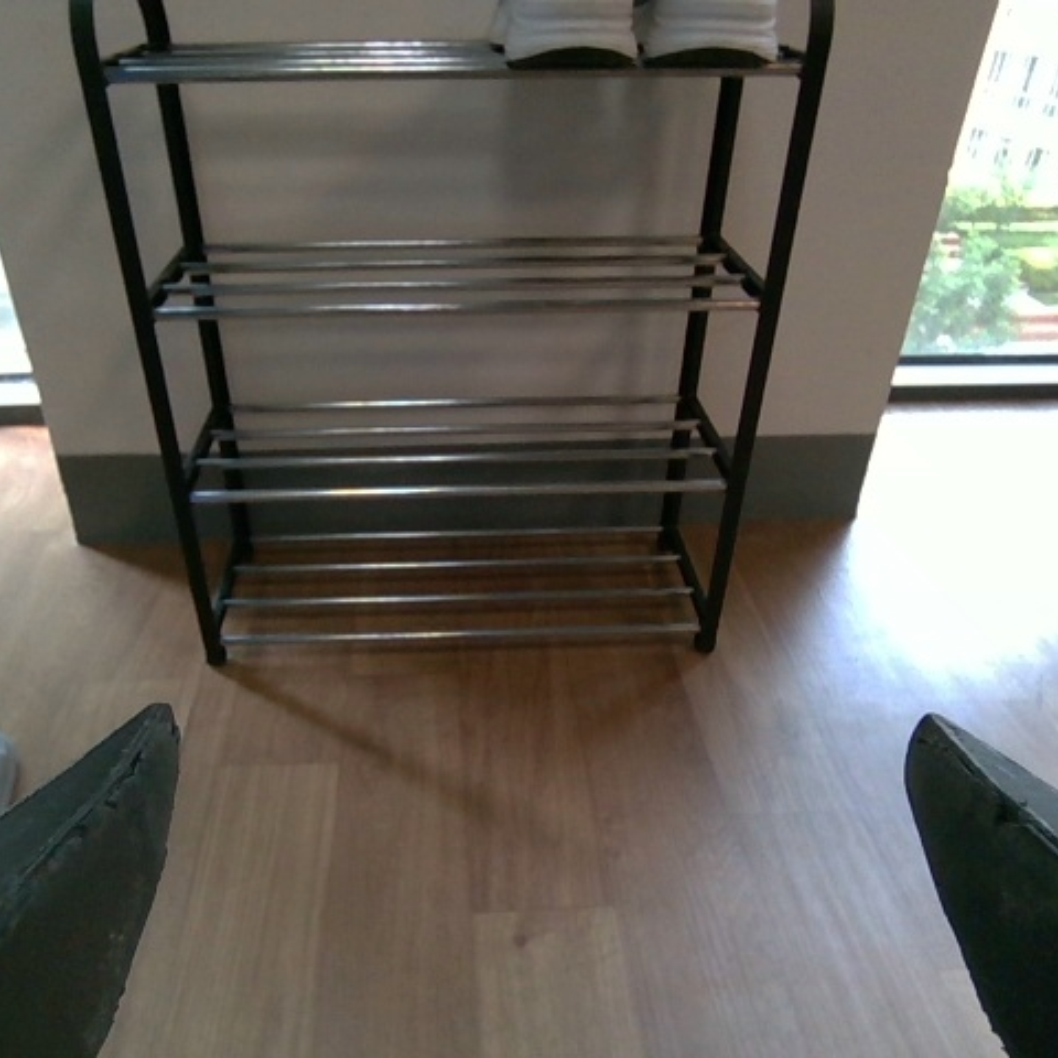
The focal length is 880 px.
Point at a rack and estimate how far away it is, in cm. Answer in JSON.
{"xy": [395, 583], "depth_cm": 97.3}
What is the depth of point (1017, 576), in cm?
99.6
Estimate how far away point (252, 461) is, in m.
0.915
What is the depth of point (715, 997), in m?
0.585
